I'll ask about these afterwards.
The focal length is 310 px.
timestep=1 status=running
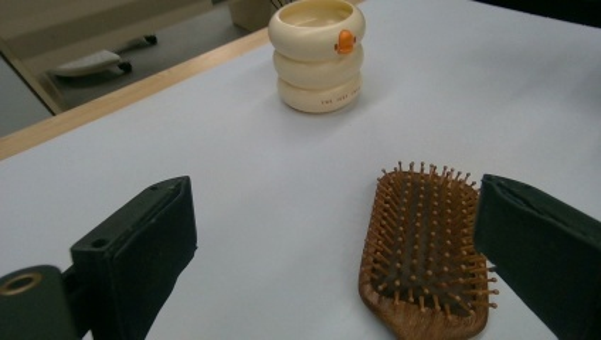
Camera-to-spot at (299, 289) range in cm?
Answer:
Approximately 22.3 cm.
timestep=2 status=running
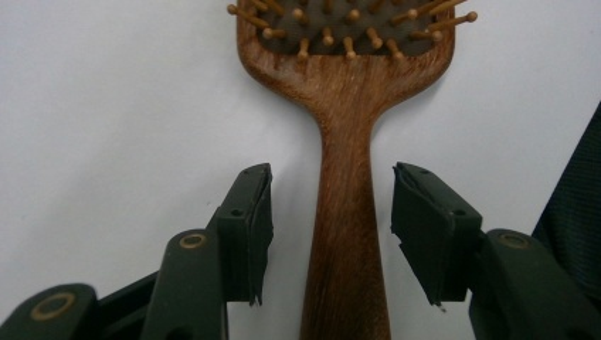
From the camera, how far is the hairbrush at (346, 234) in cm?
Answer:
Around 10.0 cm.
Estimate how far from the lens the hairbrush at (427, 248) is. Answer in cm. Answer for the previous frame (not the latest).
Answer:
Its depth is about 20.8 cm.
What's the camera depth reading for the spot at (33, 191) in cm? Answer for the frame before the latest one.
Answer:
Looks like 31.4 cm.
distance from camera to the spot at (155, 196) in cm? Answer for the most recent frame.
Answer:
The depth is 11.9 cm.
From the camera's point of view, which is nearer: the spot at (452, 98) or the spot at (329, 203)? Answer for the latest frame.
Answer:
Pretty sure it's the spot at (329, 203).
